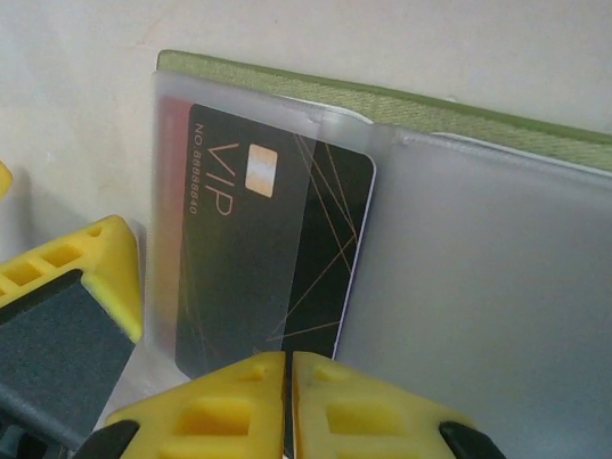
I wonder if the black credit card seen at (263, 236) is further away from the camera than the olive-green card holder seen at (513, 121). Yes
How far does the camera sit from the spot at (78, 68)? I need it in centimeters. ~15.8 centimeters
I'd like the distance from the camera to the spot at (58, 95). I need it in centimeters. ~17.1 centimeters
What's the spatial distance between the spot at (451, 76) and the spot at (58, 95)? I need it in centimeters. ~15.5 centimeters
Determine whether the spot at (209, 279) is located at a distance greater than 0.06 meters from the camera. Yes
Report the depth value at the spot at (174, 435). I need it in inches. ~2.4 inches
